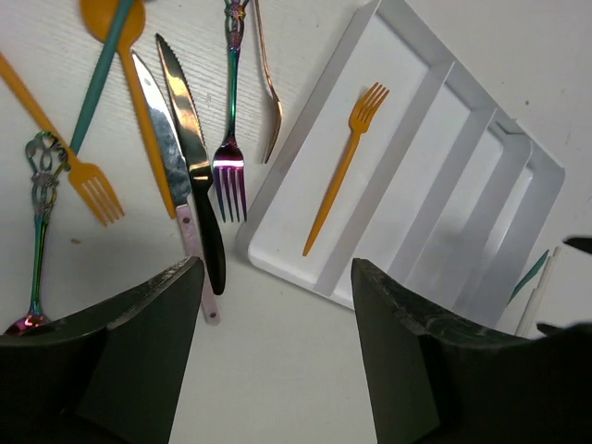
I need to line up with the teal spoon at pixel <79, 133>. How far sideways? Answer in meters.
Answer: Left: 0.147m
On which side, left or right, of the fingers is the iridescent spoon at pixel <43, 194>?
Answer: Left
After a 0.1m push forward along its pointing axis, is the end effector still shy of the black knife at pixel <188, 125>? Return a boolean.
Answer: True
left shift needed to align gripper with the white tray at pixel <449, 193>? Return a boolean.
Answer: False
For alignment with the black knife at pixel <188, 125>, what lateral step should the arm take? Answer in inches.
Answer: Left: 3.0in
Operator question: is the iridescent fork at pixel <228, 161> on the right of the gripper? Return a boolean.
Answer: False
